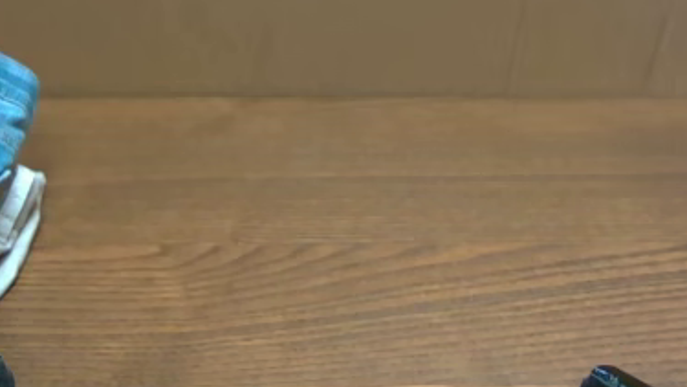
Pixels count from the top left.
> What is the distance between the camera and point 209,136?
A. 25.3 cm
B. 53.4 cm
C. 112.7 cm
B.
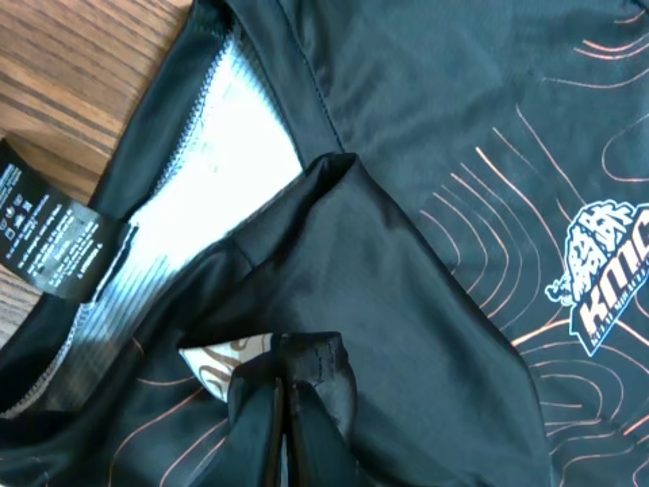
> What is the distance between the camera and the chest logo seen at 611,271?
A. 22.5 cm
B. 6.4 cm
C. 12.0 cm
A.
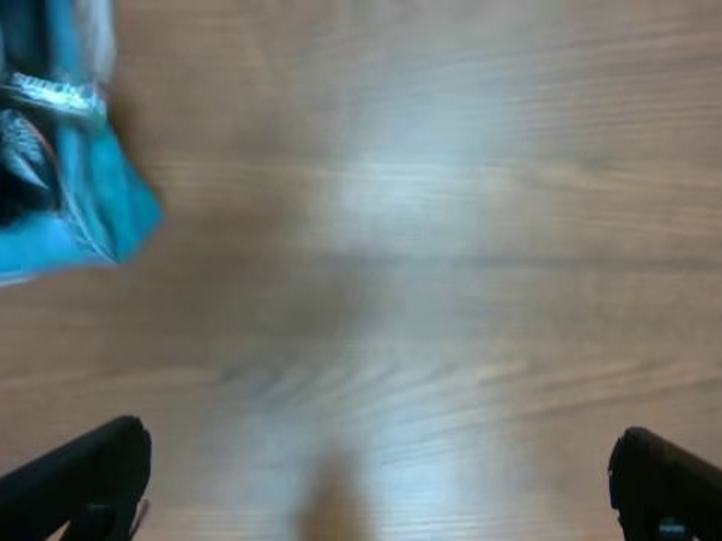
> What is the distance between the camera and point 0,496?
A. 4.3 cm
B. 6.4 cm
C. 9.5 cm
B.
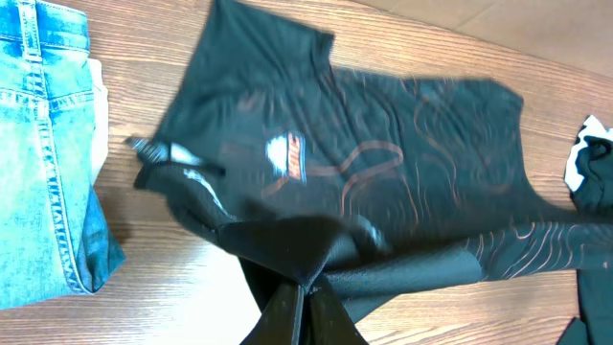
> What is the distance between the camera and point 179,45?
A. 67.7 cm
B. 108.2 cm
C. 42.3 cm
C.
